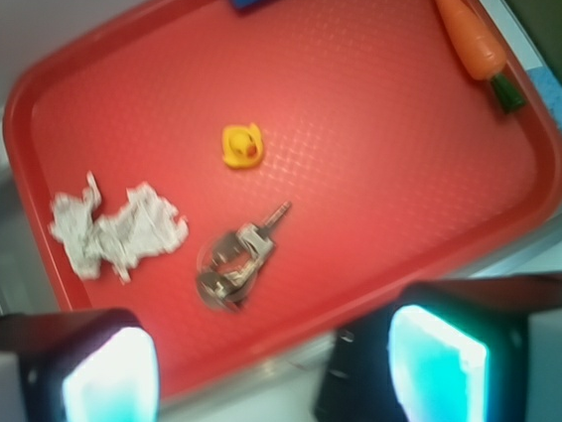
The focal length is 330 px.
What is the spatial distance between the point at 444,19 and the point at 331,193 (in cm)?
17.4

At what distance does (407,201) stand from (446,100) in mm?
88

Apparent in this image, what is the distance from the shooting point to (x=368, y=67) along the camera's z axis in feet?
0.86

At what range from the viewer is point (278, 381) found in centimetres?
24.3

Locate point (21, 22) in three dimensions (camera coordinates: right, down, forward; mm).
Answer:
(-205, -150, 233)

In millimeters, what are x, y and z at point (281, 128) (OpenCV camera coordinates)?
(0, -66, 262)

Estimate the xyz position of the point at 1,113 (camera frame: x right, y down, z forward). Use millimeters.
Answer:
(-258, -90, 278)

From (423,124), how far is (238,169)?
15.0 cm

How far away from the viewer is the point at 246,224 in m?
0.25

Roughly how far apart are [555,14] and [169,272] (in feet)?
1.29

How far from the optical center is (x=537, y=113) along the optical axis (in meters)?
0.25

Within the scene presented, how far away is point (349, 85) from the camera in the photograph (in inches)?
10.34

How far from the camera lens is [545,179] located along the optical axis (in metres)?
0.25

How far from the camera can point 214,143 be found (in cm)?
26.3

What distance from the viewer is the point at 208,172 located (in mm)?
261

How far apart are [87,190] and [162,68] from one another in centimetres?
11.9

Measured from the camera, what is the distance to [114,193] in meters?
0.26

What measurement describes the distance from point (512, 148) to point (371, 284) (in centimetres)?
15.7
